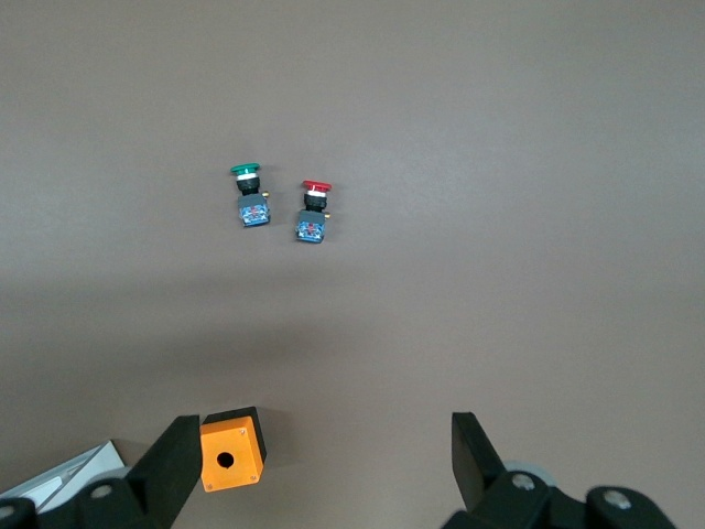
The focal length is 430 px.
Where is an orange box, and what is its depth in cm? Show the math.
Position in the image: (231, 441)
Edge pixels: (223, 413), (237, 486)
Apparent size = sqrt((237 - 223)^2 + (486 - 413)^2) = 74 px
True size: about 9.5 cm
Depth = focal length * true size / apparent size = 430 * 9.5 / 74 = 55.2 cm
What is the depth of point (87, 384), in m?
0.594
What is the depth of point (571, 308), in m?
0.599
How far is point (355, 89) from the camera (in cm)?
55.6
